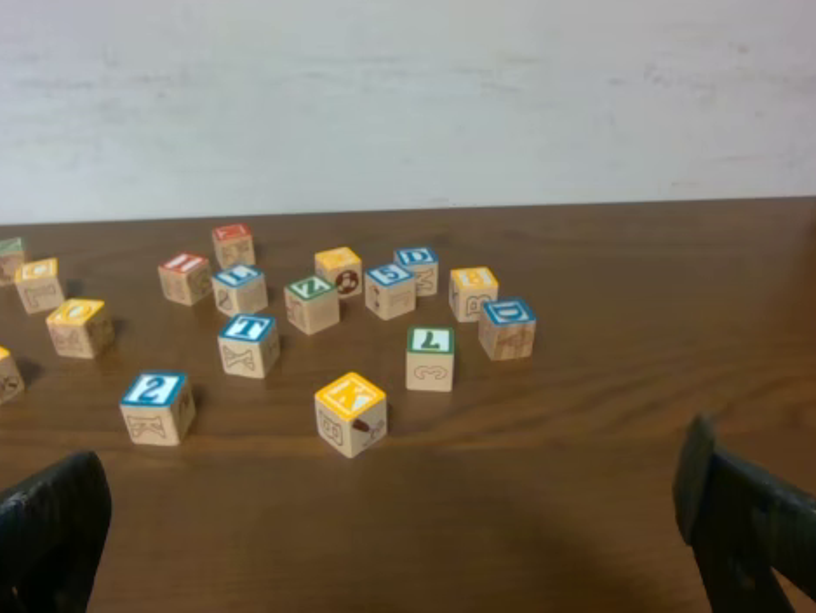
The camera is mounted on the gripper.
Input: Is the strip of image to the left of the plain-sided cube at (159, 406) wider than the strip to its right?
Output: no
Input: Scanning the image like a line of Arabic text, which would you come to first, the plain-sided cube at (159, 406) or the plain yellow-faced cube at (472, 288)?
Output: the plain yellow-faced cube
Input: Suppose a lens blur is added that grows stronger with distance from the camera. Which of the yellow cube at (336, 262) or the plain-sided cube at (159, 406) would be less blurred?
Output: the plain-sided cube
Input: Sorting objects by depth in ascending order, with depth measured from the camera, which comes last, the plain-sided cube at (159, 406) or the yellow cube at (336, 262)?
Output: the yellow cube
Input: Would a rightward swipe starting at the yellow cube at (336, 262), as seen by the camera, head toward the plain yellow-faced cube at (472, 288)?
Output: yes
